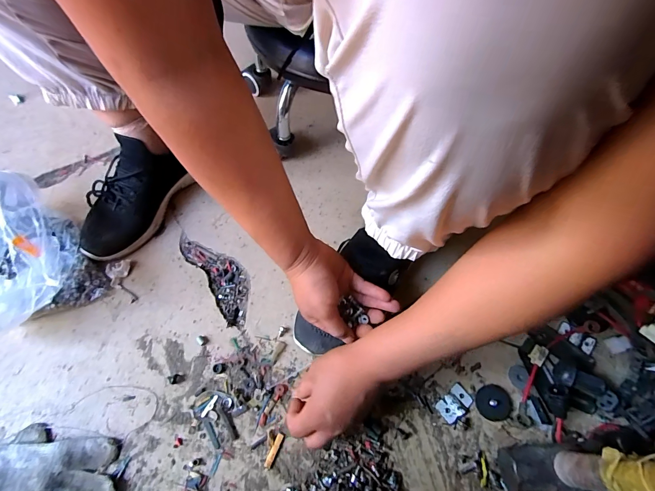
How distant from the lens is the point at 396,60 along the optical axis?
0.113m

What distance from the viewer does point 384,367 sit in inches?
12.09

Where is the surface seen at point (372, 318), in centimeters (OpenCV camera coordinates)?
(5.3, 8.6, 39.0)

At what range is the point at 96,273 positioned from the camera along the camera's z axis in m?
0.464

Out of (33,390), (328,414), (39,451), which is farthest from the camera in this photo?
(33,390)

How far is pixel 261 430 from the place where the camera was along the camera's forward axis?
1.301 feet

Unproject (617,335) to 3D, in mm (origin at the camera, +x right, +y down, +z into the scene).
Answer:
(390, 121, 447)

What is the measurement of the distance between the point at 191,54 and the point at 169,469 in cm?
41.8

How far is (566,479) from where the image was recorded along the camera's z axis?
1.082 ft

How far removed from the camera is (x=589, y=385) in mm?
404

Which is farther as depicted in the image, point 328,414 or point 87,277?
point 87,277

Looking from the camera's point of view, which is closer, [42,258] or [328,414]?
[328,414]

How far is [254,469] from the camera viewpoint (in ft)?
1.242

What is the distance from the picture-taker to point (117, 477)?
1.207 ft

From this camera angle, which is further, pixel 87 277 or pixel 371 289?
pixel 87 277

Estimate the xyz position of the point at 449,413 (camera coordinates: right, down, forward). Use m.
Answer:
(0.149, 0.206, 0.407)

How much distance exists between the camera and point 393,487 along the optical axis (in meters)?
0.373

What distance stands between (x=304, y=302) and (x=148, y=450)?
0.251m

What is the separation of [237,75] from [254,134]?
4.6 centimetres

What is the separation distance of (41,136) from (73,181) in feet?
0.483

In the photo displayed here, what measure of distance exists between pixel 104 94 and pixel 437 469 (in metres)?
0.595

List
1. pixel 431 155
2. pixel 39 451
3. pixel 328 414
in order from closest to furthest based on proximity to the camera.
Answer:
pixel 431 155 → pixel 328 414 → pixel 39 451

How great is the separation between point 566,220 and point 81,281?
54.2cm
